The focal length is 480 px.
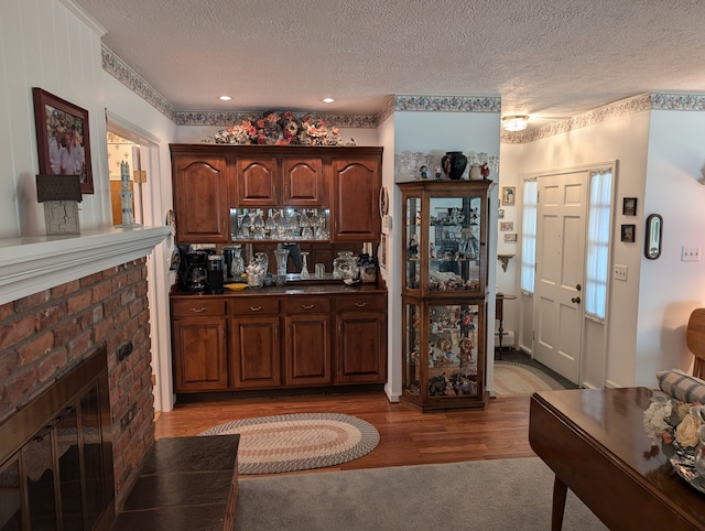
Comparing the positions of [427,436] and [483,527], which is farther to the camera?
[427,436]

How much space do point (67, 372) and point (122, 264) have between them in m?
0.68

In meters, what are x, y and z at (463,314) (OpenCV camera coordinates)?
(0.92, 0.41, 4.02)

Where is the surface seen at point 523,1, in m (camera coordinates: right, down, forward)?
(0.75, -1.15, 2.11)

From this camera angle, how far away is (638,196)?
12.7 feet

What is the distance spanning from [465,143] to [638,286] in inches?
71.0

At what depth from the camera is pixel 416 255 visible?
13.0ft

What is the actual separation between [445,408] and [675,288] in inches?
82.5

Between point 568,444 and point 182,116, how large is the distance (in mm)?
4029

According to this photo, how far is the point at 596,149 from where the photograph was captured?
172 inches

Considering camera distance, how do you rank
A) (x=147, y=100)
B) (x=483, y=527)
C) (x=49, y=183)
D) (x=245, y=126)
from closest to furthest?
(x=49, y=183)
(x=483, y=527)
(x=147, y=100)
(x=245, y=126)

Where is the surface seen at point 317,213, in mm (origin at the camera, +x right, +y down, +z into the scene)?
(-326, -491, 4539)

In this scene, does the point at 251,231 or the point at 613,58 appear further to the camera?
the point at 251,231

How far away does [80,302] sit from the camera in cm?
179

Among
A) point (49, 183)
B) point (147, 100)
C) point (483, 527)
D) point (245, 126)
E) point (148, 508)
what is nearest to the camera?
point (49, 183)

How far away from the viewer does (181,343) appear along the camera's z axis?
161 inches

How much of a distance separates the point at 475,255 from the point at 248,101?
227 centimetres

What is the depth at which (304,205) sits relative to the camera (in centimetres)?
438

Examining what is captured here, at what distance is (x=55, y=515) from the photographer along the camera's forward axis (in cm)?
158

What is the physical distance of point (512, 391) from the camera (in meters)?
4.42

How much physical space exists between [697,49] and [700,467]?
2.38m

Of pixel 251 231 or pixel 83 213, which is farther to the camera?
pixel 251 231

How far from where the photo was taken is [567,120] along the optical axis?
477 cm
